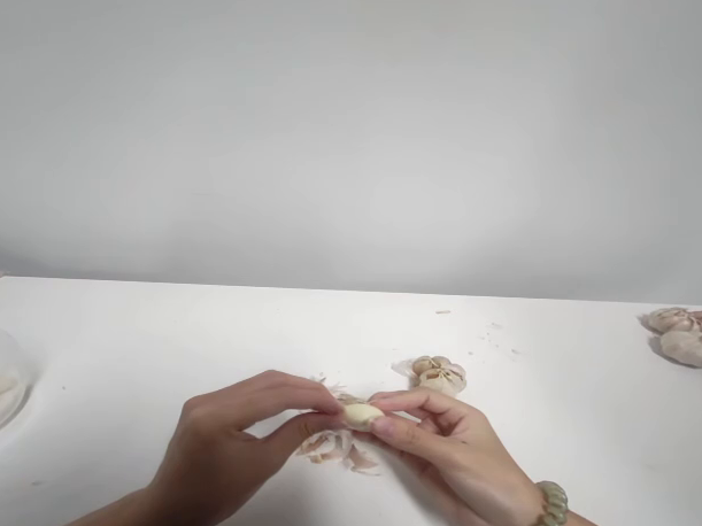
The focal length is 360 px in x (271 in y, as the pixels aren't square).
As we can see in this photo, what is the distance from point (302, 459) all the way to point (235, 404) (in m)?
0.128

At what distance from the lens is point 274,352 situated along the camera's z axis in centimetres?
35.5

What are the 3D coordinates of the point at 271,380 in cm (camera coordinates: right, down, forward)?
(-4.5, 8.9, 19.6)

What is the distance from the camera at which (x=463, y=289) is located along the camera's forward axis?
623 millimetres

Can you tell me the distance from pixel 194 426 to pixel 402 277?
0.494 meters

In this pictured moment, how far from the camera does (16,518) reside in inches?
7.76

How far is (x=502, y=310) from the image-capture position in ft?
1.534

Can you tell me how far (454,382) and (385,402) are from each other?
113mm

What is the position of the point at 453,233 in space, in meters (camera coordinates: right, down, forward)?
(0.173, -0.062, 0.620)

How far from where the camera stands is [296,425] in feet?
0.632

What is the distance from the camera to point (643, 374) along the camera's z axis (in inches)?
14.69

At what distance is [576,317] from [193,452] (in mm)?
493

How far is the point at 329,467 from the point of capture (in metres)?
0.242

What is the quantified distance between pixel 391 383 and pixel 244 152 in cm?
51.3

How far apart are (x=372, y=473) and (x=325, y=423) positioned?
96 mm

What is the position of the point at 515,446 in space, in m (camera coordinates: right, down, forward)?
(0.135, 0.200, 0.272)

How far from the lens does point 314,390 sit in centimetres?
19.9

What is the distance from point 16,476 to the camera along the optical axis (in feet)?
0.728
